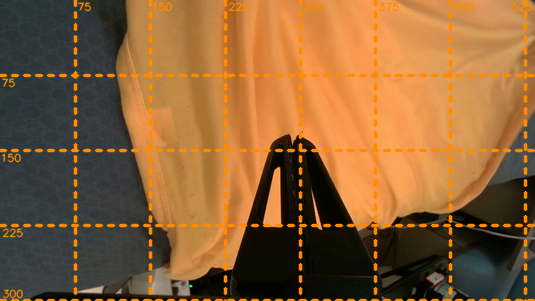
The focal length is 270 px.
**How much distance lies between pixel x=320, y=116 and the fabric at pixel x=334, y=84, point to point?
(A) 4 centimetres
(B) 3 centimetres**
(B) 3 centimetres

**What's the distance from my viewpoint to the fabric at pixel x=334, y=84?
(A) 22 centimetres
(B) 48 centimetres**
(A) 22 centimetres

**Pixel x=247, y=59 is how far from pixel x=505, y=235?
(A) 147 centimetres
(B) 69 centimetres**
(A) 147 centimetres

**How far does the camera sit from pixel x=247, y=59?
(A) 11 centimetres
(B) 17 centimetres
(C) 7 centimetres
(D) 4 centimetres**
(B) 17 centimetres

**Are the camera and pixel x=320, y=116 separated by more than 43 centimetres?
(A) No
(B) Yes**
(A) No

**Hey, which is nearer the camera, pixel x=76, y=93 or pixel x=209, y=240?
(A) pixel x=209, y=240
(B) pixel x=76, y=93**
(B) pixel x=76, y=93

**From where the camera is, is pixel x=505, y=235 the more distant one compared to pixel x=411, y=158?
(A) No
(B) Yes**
(B) Yes

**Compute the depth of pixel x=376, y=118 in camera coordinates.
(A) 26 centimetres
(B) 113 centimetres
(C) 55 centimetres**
(A) 26 centimetres

